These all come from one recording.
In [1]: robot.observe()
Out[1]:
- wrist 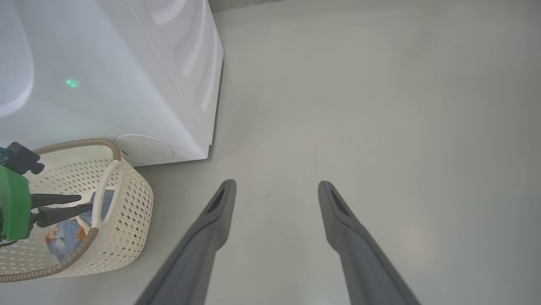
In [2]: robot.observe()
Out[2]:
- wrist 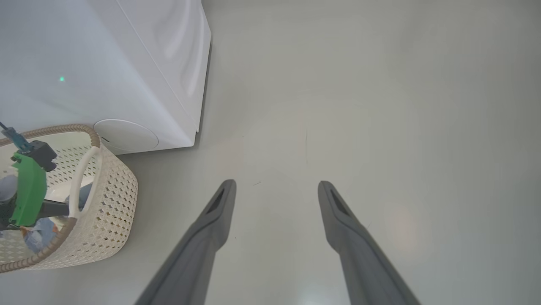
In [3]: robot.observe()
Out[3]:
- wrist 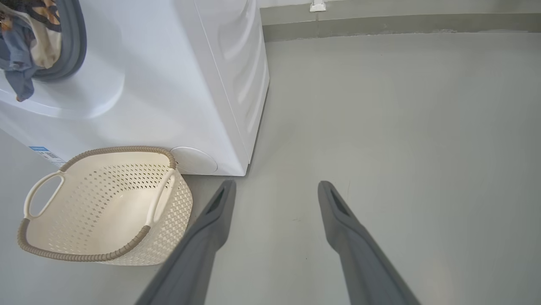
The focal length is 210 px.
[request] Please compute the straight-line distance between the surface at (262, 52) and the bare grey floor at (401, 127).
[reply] It's about 414 millimetres.
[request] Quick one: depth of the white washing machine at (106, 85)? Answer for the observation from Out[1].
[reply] It's roughly 268 millimetres from the lens.
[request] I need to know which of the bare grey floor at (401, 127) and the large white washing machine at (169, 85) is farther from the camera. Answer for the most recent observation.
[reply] It's the bare grey floor.
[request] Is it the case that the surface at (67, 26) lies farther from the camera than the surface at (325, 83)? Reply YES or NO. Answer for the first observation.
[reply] NO
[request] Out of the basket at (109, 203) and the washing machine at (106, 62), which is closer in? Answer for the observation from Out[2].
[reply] The washing machine is nearer the lens.
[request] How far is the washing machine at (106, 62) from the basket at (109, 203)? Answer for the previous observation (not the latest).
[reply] My estimate is 204 millimetres.
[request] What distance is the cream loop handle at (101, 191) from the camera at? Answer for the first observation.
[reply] Looks like 275 millimetres.
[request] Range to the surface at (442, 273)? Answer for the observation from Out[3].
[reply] 308 millimetres from the camera.
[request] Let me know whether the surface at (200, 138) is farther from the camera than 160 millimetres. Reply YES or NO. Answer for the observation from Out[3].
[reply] YES
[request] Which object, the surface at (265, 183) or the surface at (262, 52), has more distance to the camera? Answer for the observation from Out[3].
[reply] I think the surface at (262, 52).
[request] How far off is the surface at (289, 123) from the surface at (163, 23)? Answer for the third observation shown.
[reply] My estimate is 394 millimetres.
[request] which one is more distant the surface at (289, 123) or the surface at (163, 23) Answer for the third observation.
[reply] the surface at (289, 123)
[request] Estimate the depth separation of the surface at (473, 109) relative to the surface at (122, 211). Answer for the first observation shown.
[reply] It's 94 millimetres farther away.
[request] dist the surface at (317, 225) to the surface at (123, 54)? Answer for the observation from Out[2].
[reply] The distance is about 349 millimetres.
